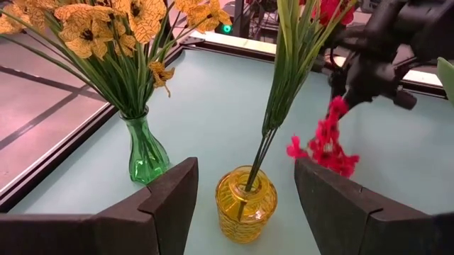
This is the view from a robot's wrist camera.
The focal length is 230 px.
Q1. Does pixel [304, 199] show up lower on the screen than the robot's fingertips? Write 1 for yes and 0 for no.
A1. 1.

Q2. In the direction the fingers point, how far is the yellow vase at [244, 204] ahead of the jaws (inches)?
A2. The yellow vase at [244, 204] is 4.1 inches ahead.

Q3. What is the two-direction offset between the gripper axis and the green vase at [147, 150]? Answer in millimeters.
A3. It's 126 millimeters left and 85 millimeters down in the gripper's frame.

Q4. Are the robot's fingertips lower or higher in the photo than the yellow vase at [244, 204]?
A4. In the photo, the robot's fingertips appear higher than the yellow vase at [244, 204].

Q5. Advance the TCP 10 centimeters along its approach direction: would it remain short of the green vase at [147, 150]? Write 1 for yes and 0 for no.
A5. 1

